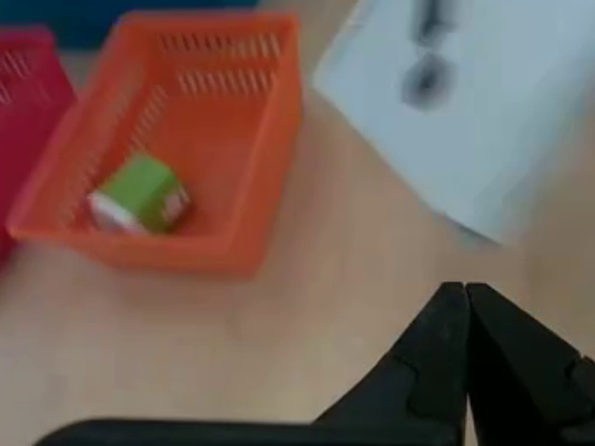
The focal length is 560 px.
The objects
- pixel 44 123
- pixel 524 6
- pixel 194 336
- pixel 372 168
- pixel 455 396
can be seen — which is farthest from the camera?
pixel 44 123

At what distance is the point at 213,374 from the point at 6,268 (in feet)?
0.492

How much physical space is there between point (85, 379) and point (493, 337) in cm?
26.2

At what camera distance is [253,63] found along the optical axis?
1.137ft

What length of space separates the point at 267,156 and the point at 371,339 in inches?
4.15

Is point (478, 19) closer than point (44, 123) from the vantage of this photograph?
Yes

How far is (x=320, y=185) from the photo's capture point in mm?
323

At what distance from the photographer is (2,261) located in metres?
0.351

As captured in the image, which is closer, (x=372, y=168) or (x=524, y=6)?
(x=524, y=6)

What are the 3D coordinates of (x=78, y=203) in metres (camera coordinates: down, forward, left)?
(-0.011, 0.317, 0.112)

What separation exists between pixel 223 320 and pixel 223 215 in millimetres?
63

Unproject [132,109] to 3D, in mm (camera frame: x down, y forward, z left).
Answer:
(-68, 356, 97)

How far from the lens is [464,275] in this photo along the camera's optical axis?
27.0 centimetres

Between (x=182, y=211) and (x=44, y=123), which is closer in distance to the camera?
(x=182, y=211)

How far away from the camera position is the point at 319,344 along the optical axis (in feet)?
0.892

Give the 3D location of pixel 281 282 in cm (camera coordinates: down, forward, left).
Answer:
(3.1, 29.6, 0.7)

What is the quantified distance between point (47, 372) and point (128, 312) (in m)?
0.047

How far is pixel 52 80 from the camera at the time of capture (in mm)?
371

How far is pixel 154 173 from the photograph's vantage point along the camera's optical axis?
0.315 m

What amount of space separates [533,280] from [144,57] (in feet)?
0.869

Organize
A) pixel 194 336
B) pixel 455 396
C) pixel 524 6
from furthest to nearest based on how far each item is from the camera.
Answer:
pixel 194 336 > pixel 524 6 > pixel 455 396

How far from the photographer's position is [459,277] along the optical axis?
10.63 inches

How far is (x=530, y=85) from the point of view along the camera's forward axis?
102 millimetres
